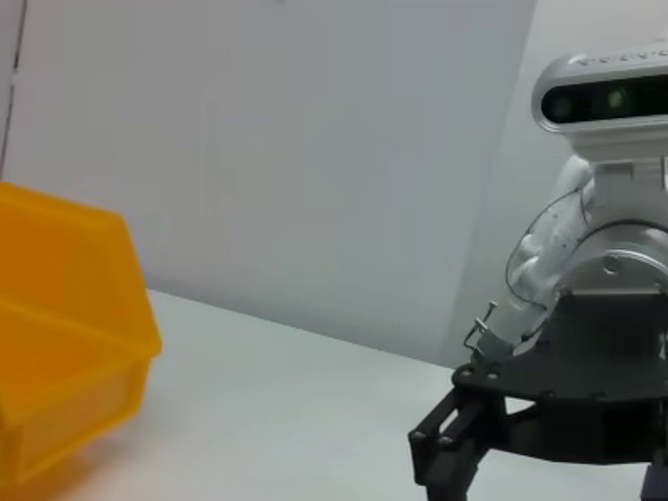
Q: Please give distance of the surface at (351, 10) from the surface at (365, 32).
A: 20 millimetres
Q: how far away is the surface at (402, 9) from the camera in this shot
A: 828 millimetres
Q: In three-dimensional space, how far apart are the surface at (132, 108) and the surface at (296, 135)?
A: 140 millimetres
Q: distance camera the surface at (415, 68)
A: 836 millimetres
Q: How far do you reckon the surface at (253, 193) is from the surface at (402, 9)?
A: 190 millimetres
